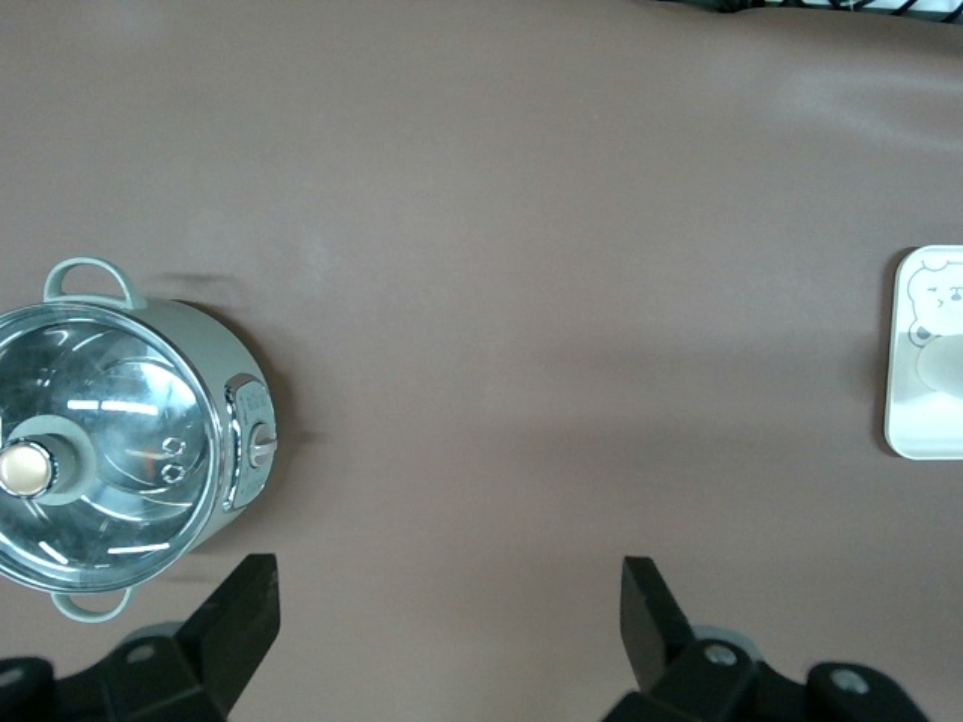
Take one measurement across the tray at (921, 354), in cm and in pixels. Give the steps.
Actual span ≈ 22.0 cm
Opposite edges: (923, 247), (923, 459)
Span in pixels = 459 - 247 = 212 px
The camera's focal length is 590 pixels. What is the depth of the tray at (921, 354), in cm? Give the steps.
Depth = focal length · actual span / span in pixels = 590 · 22.0 / 212 = 61.2 cm
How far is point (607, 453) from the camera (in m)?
0.609
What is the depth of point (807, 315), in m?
0.599
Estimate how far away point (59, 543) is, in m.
0.503
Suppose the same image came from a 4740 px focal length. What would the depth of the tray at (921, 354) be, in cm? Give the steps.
Depth = focal length · actual span / span in pixels = 4740 · 22.0 / 212 = 491.9 cm
